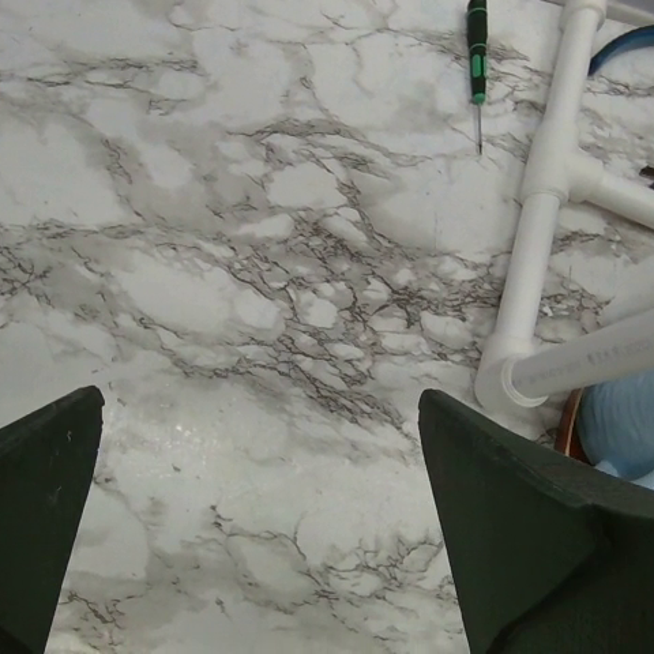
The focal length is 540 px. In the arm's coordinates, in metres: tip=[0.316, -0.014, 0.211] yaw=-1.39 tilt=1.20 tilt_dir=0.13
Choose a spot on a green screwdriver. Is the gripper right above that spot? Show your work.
Green screwdriver: at (474, 34)
Spot straight below the gripper: (230, 463)
Gap right in the image ≈ 0.194 m
Gap up in the image ≈ 0.354 m
Image right, in the arm's axes = (cos(yaw), sin(yaw)) = (cos(-1.39), sin(-1.39)) = (0.180, -0.984)
Image up, in the arm's axes = (-sin(yaw), cos(yaw)) = (0.984, 0.180)
Move = gap right × image right + gap up × image up = 0.194 × (0.180, -0.984) + 0.354 × (0.984, 0.180) = (0.383, -0.127) m
Goal = tip + move = (0.316, -0.014) + (0.383, -0.127) = (0.699, -0.141) m
Length of the move = √(0.383² + (-0.127)²) = 0.404 m
Lined up (within 0.02 m)? 0.404 ≥ 0.02, so no
